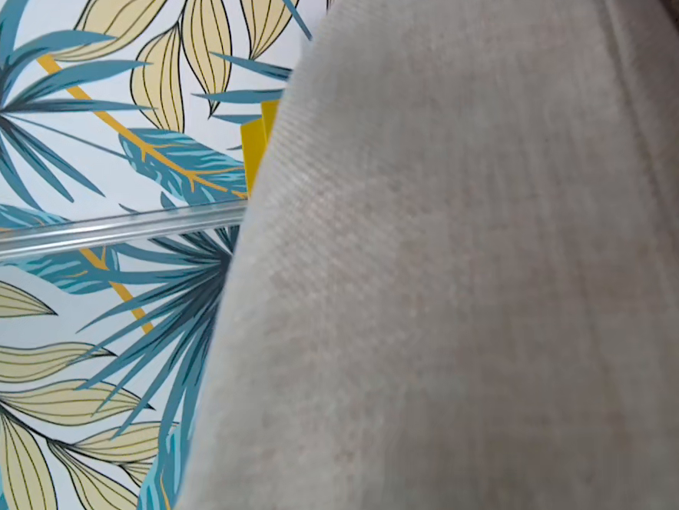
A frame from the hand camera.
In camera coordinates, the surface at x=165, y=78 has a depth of 69 cm.
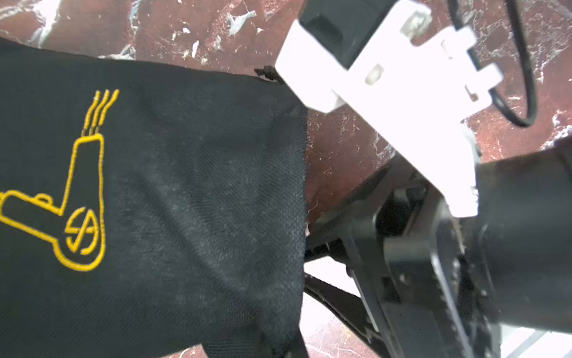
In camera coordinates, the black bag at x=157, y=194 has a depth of 13 cm.
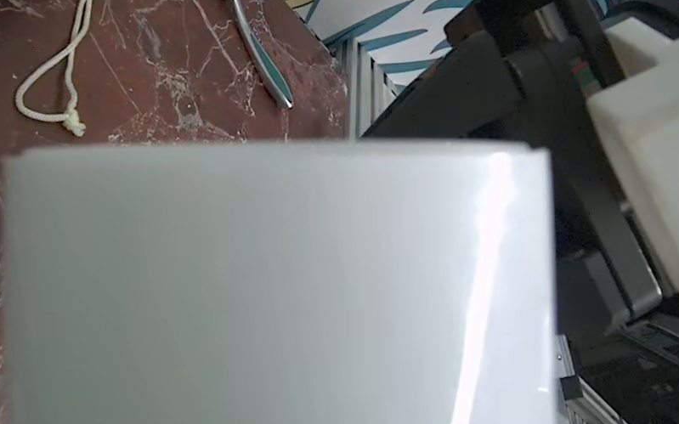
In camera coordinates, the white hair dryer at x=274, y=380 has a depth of 5 cm.
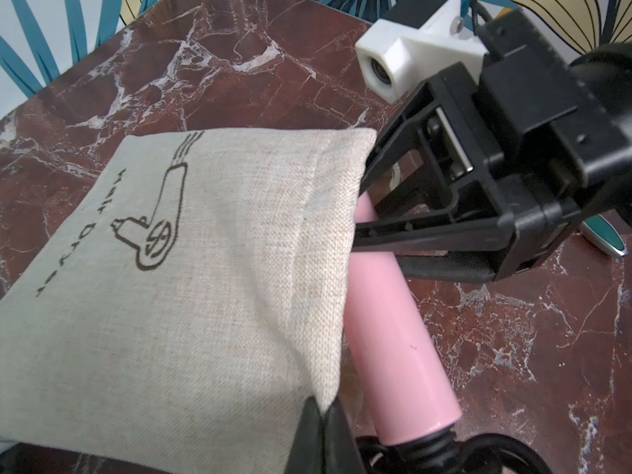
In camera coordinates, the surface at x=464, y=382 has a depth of 23 cm.
